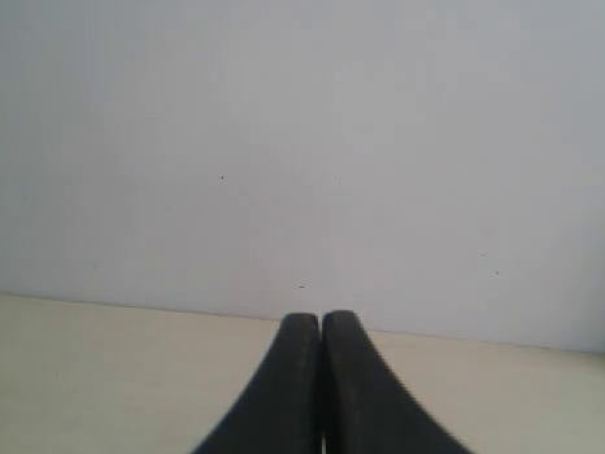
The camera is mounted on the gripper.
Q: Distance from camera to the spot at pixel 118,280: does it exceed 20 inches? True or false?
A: True
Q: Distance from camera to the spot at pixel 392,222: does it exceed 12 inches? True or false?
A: True
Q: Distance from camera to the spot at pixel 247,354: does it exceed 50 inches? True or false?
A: False
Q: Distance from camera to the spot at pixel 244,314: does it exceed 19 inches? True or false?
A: True
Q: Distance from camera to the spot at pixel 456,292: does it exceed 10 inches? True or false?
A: True
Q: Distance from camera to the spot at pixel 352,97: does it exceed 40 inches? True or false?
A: False
